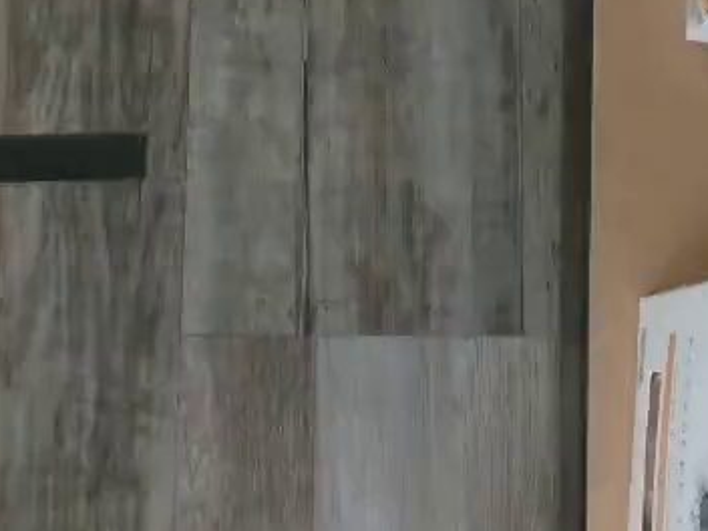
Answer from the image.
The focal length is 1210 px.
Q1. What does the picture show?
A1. It shows a grey-brown wood-look floor with a dark strip at the left and a tan surface holding a white printed object at the right.

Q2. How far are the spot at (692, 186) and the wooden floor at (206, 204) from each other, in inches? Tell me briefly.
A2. I'd say 7.6 inches.

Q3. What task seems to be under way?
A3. No clear task is visible; the camera is just looking down at a floor beside a tan surface.

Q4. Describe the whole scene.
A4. The view looks down on a weathered grey-brown, wood-look plank floor with visible seams. A dark strip comes in from the left edge. Along the right is a tan surface, with a white printed object partly in view at the lower right and a small white piece at the top corner.

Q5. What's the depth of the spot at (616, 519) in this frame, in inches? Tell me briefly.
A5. Depth: 15.6 inches.

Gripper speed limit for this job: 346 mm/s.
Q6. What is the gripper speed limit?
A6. 346 mm/s

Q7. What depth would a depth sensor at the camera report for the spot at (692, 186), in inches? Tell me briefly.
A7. Maybe 15.9 inches.

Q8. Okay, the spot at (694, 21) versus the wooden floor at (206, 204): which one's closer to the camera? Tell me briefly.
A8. The spot at (694, 21) is closer to the camera.

